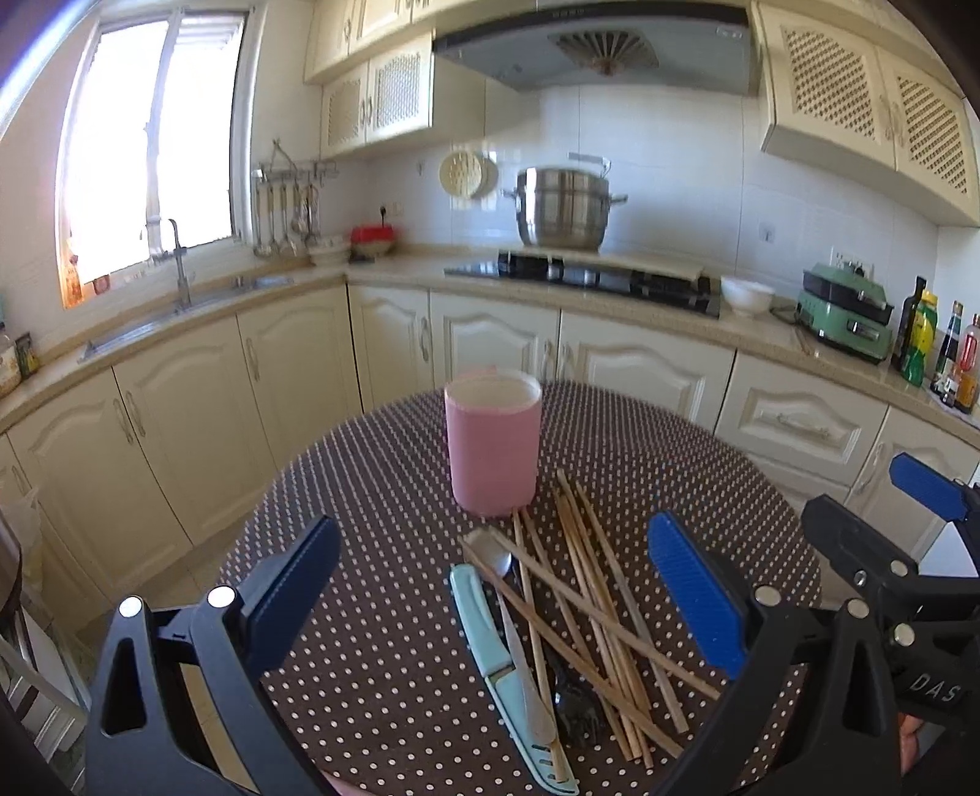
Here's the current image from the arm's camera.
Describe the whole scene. This is a bright kitchen with cream cabinets, a window over the sink and a counter running along the walls. In front is a round table with a dark, dotted cloth, holding a pink container and a loose pile of chopsticks and other utensils. Black gripper parts with blue pads reach in from both sides.
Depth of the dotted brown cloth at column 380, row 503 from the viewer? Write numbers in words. thirteen inches
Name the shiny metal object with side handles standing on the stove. It is a large stainless steel pot.
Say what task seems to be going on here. It looks like the loose utensils on the table are being tidied up, probably into the pink holder.
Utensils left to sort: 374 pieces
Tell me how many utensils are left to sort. There are 374 pieces left to sort.
